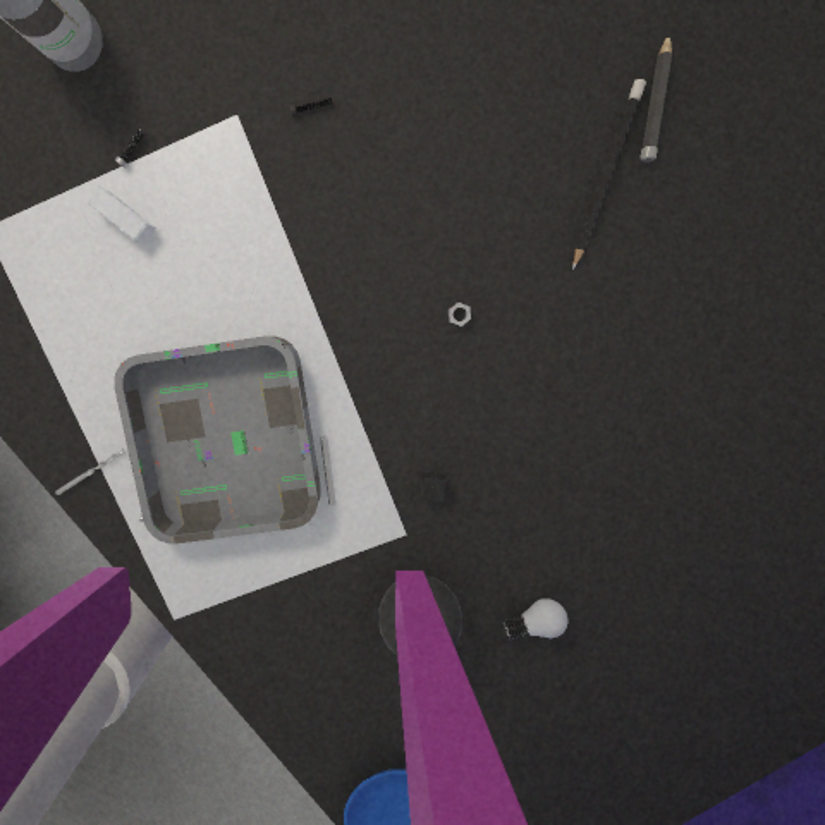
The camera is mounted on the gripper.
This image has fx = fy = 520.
* **the tray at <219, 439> left-right relation to gripper:** left
* **tool tip to the tray along axis:** 29 cm
* **claw tip to the bolt at <129, 150> distance:** 39 cm
* **the drill bit at <88, 473> lateral displacement from the jaws:** left by 21 cm
* **the bulb alignment move from the tool axis:** right by 17 cm; down by 17 cm
* **shift to point the jaws at the block at <121, 215>:** left by 16 cm; up by 15 cm
* **the nut lateral position vs fingertips:** right by 10 cm
* **hand-cam up/down offset from the gripper's centerline to the nut:** up by 7 cm
